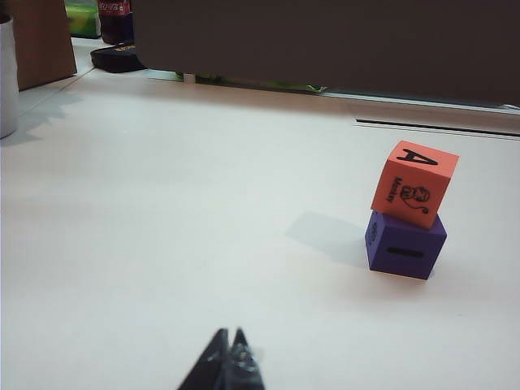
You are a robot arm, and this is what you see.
**Compute the depth of the purple block near column 401, row 248 in camera coordinates. Give it in cm. No need to be exact.**
31

**How far across, left or right, is the purple block near column 401, row 248 from the jaws (cm)? No need to be exact.**
12 right

**Based on this wrist cam shot, is the orange block near column 418, row 171 left of where the TCP is now? (yes/no)**
No.

